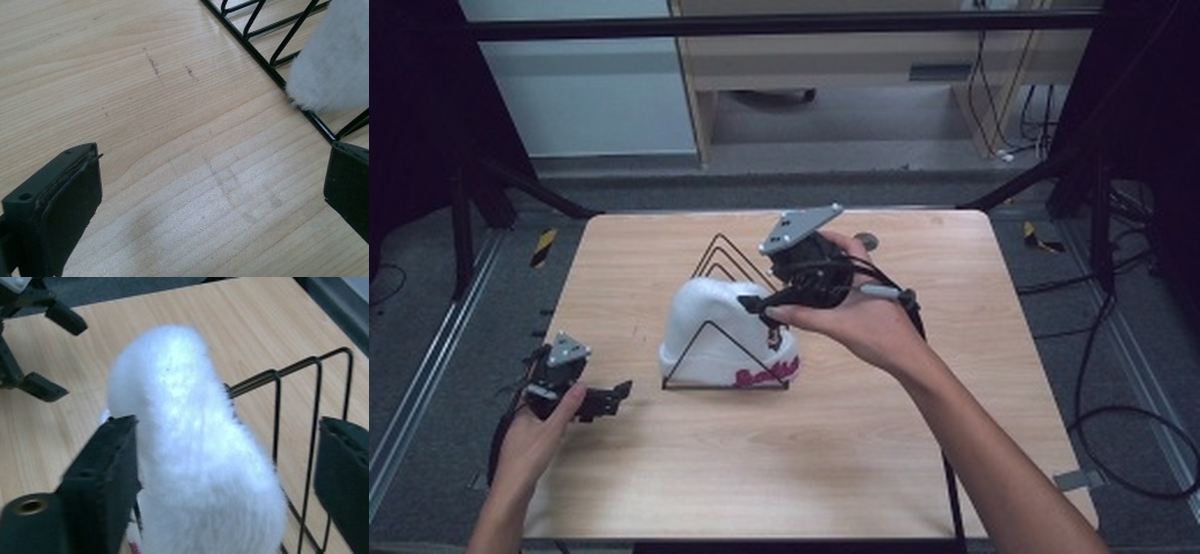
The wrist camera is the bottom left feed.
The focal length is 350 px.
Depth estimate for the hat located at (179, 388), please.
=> 14.1 centimeters.
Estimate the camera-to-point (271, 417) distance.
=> 39.6 centimeters.
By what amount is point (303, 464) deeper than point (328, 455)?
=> 27.6 centimeters.
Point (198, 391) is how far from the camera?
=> 14.3 centimeters.
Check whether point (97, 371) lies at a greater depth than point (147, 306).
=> No.
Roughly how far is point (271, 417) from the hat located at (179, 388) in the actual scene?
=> 27.5 centimeters.
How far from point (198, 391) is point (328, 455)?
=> 6.6 centimeters.
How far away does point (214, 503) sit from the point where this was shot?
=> 13.9 centimeters.
